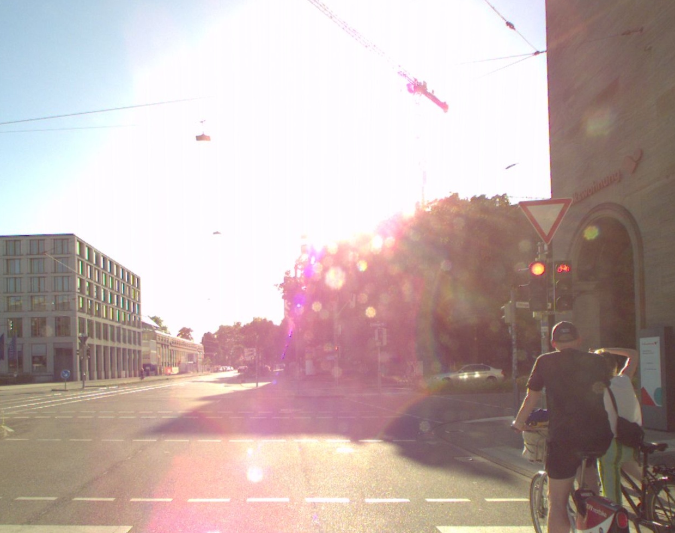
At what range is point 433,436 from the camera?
11.7 meters

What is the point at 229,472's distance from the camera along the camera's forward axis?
288 inches

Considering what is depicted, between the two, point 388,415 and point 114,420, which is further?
point 388,415

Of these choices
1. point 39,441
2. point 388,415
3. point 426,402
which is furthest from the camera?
point 426,402

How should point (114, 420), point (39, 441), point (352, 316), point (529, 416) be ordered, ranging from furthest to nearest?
1. point (352, 316)
2. point (114, 420)
3. point (39, 441)
4. point (529, 416)

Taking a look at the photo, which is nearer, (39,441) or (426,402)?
(39,441)

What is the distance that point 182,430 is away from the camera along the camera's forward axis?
12387 millimetres

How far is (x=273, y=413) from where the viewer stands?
55.7 ft

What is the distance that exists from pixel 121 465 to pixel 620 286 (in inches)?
509

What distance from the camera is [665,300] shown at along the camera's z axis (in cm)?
1114

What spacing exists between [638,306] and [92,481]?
11.1 m

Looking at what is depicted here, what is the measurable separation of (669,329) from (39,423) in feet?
49.3

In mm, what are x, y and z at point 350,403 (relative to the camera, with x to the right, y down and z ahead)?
(420, 5366, 20550)

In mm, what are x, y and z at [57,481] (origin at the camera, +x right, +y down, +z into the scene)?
(-3871, 2875, 6498)

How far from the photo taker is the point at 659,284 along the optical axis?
11345 mm

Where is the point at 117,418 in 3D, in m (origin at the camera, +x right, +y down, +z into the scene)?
(-6.74, 4.51, 14.93)

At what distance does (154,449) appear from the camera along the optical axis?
9.31 metres

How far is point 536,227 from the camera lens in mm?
9323

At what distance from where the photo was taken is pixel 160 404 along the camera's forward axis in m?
20.7

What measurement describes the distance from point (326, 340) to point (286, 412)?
2843 cm

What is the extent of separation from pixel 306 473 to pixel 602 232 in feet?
33.8

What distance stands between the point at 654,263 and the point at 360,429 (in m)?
7.02

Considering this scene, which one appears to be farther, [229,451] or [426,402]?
[426,402]
